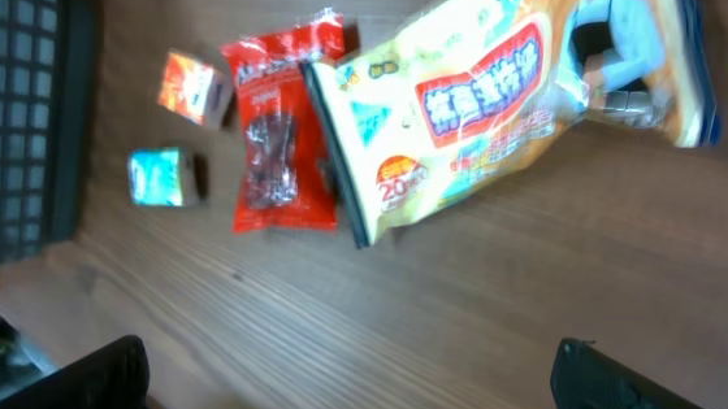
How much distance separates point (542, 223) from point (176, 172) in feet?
1.031

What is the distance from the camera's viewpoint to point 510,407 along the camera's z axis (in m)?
0.282

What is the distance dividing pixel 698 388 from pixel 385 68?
25.4 cm

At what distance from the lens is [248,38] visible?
1.105 ft

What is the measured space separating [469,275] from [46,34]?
50.1cm

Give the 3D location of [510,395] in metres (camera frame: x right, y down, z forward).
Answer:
(0.096, 0.126, 0.281)

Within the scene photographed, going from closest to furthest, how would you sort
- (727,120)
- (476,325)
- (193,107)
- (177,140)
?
(727,120) → (476,325) → (193,107) → (177,140)

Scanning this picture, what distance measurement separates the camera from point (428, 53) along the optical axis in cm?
26.2

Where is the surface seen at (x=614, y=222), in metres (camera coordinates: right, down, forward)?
(0.144, 0.010, 0.246)

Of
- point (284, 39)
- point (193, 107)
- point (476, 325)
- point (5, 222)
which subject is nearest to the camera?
point (476, 325)

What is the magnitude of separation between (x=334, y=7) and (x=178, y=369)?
398mm

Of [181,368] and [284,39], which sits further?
[181,368]

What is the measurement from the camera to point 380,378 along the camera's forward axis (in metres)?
0.328

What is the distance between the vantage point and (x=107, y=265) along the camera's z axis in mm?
505

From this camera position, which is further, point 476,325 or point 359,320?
point 359,320

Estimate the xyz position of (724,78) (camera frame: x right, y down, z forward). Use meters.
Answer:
(0.183, -0.064, 0.219)

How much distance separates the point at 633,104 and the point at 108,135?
51.6 cm

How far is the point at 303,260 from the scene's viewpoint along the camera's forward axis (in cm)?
35.7

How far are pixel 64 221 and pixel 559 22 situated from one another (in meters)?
0.586

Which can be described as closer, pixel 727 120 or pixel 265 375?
pixel 727 120

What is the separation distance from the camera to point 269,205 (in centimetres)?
31.7

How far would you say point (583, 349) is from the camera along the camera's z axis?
86 millimetres

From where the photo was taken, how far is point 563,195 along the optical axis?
25.8 cm
